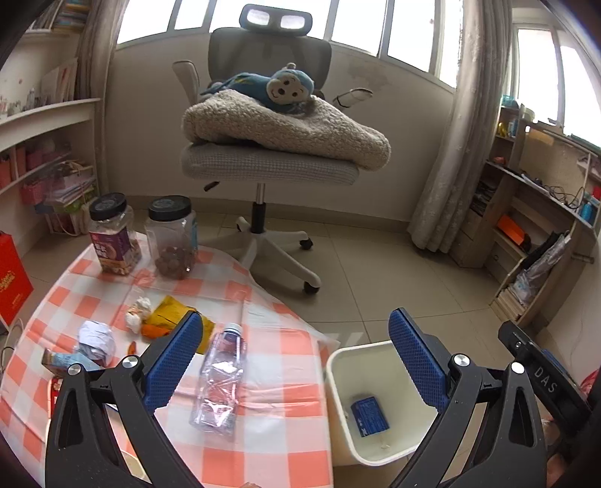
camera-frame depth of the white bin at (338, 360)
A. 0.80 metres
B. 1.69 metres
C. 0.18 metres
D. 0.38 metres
D

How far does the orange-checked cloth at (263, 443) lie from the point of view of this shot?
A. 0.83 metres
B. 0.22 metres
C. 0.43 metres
B

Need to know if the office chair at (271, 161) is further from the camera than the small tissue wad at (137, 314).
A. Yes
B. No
A

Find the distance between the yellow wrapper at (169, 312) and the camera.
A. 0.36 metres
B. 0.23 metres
A

